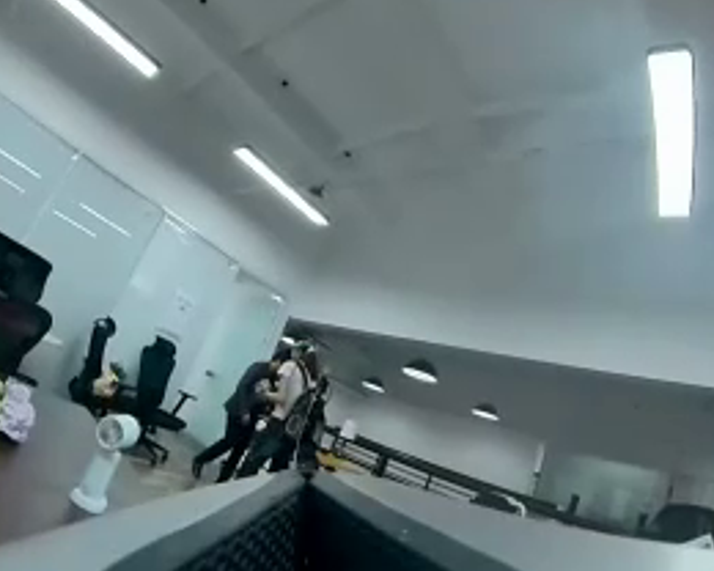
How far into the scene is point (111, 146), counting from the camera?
359.9 cm
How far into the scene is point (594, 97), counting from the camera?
286.6 cm
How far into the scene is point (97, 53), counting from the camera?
335.8 cm
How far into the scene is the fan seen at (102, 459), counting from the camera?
61.7 cm
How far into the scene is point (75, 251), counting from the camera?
338.3 cm
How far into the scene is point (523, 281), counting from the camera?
411.1 cm
